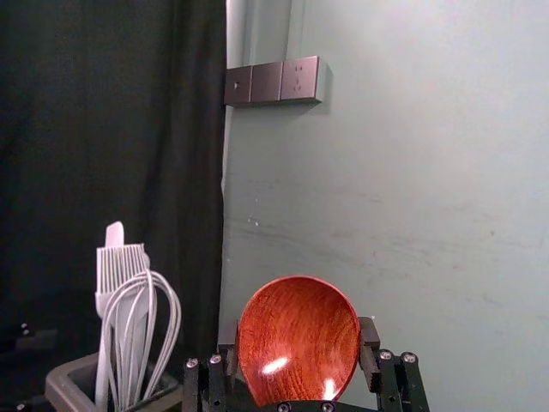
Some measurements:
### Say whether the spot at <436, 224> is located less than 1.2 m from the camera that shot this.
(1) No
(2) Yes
(2)

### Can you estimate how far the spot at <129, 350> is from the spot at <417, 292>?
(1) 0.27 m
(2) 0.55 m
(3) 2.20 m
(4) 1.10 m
(2)

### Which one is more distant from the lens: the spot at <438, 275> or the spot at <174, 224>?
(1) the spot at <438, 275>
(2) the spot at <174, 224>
(2)

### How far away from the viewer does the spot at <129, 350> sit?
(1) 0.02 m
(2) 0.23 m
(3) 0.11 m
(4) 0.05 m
(2)

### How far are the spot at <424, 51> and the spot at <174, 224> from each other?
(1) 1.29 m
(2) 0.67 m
(2)

